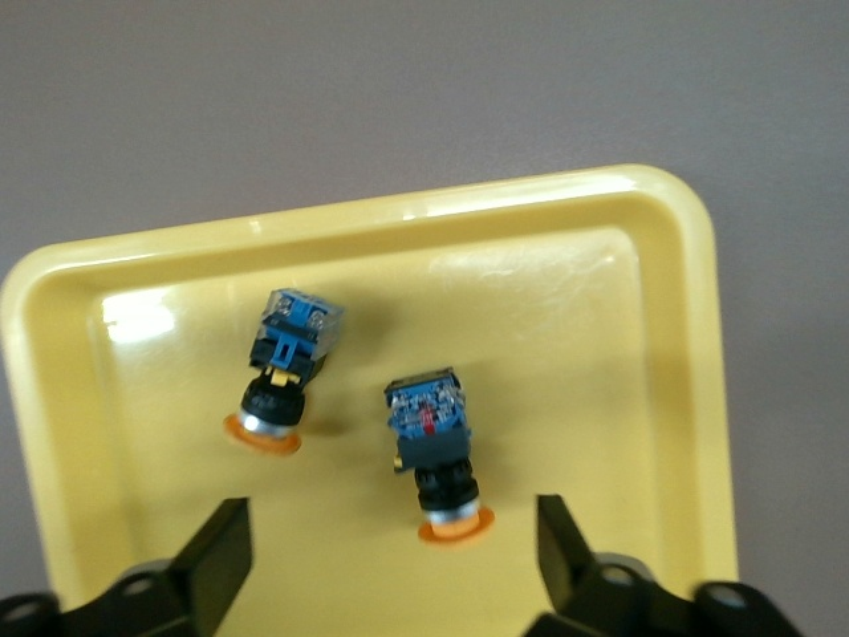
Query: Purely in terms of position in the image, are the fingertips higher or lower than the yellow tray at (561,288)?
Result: lower
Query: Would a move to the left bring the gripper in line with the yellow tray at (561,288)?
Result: no
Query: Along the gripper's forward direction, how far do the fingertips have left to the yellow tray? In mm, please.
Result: 97 millimeters
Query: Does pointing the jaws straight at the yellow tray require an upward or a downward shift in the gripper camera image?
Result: up
